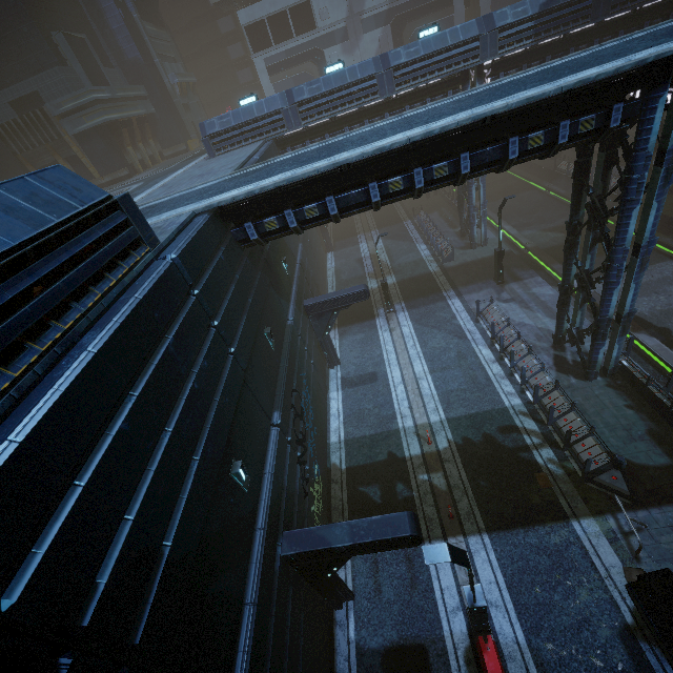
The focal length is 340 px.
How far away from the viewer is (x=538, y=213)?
102 feet

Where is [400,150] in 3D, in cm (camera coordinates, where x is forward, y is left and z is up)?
(943, -178, 520)

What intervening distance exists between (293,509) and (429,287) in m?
19.0

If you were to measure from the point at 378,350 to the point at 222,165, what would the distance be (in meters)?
13.3

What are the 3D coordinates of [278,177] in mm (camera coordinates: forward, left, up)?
(9867, 1711, 4671)

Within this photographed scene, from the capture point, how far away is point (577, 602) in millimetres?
9984

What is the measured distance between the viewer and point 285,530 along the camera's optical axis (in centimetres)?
935

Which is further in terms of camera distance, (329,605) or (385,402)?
(385,402)

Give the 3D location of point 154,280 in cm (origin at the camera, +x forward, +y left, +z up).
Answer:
(653, 354, 109)

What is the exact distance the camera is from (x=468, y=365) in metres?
18.2

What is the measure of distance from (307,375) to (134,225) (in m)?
9.98

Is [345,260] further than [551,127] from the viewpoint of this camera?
Yes

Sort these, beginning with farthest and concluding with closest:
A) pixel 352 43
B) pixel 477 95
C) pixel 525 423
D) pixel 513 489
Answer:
pixel 352 43 → pixel 525 423 → pixel 513 489 → pixel 477 95

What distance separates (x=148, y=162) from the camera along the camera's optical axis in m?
33.7

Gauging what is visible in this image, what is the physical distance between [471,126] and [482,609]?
12.8 metres

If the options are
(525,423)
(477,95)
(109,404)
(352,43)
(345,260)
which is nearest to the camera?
(109,404)

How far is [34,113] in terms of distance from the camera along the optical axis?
26516 mm

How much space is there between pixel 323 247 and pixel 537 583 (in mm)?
30588

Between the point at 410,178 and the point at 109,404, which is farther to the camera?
the point at 410,178

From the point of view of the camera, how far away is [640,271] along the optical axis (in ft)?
39.7

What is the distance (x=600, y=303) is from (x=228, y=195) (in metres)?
14.0

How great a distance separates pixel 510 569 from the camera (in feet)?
36.1

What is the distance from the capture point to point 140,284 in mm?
6363
